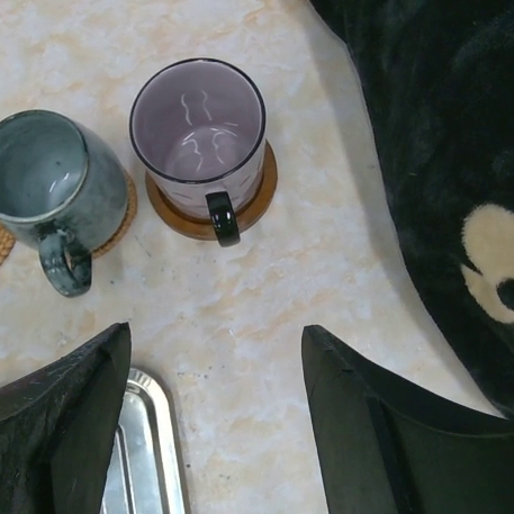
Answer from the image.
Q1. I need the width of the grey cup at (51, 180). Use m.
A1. about 0.106 m

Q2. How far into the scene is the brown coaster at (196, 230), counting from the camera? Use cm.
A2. about 35.6 cm

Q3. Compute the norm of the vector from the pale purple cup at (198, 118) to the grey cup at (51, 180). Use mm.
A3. about 132 mm

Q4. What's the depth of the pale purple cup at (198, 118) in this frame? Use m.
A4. about 0.340 m

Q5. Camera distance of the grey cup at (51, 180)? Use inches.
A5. about 14.3 in

